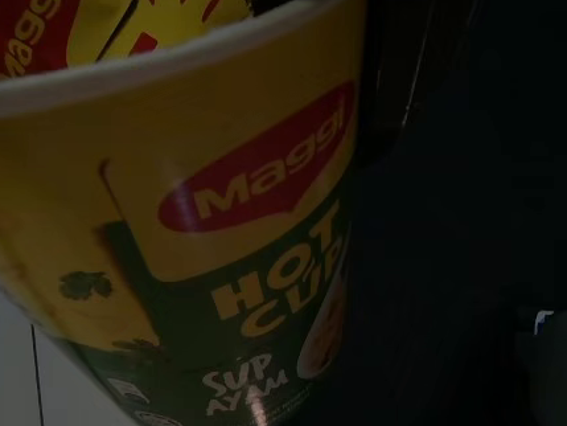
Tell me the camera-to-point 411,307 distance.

475mm.

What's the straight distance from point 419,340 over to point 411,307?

31mm.

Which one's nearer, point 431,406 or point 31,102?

Point 31,102.

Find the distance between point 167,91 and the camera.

83mm.

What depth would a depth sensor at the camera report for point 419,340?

461mm.

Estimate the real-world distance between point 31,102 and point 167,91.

26mm.

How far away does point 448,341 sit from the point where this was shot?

457mm.

